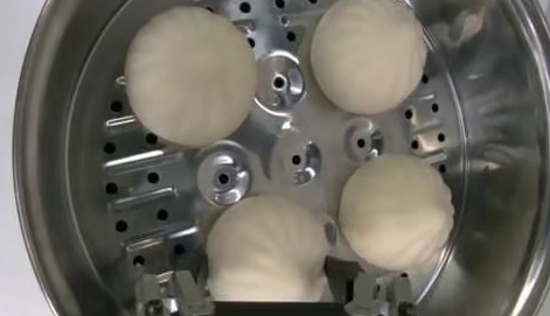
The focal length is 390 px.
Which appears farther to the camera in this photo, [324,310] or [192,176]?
[192,176]

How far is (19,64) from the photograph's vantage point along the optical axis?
335 mm

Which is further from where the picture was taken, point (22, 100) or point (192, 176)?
point (192, 176)

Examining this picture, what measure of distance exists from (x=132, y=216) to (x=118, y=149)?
0.040 m

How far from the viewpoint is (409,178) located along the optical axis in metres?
0.244

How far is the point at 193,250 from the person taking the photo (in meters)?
0.233

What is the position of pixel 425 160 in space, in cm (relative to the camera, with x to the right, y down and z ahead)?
(11.1, 0.2, 29.4)

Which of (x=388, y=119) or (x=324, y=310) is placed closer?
(x=324, y=310)

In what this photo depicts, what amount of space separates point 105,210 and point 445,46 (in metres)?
0.253

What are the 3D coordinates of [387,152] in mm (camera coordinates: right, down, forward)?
(80, -4, 284)

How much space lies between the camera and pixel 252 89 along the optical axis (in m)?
0.218

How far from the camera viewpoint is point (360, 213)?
9.82 inches

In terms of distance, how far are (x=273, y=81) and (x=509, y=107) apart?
155mm

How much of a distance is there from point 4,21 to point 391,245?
0.372 m

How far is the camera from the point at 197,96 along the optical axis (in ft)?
0.655

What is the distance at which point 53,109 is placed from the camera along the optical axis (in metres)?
0.163

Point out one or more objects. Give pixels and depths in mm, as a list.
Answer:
- steamer [526,180]: 254 mm

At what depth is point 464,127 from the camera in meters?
0.297
